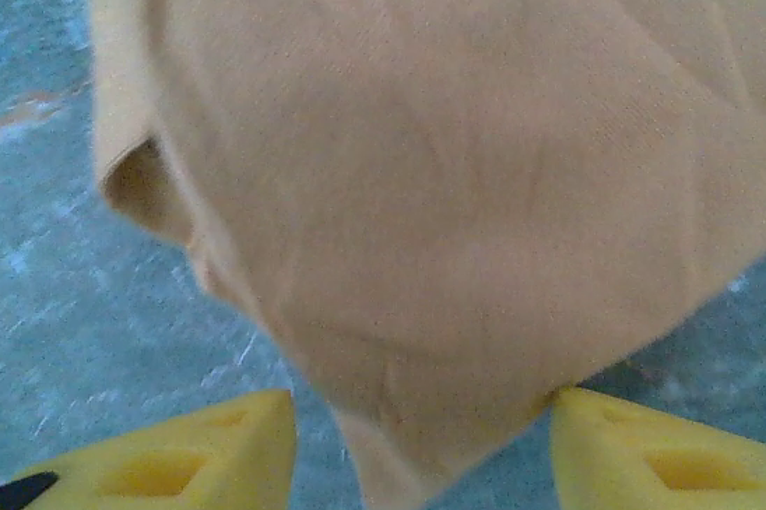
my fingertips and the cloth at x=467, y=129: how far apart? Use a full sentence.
The gap from the gripper tips to the cloth is around 1.9 inches.

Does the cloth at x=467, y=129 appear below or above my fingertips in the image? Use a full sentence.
In the image, the cloth at x=467, y=129 is above the fingertips.

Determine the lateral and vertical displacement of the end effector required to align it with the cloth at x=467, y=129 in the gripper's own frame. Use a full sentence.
The in-plane displacement from the gripper axis to the cloth at x=467, y=129 amounts to 0.3 inches to the right and 1.9 inches up.

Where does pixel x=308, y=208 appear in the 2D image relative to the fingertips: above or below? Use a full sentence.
In the 2D image, pixel x=308, y=208 is above the fingertips.

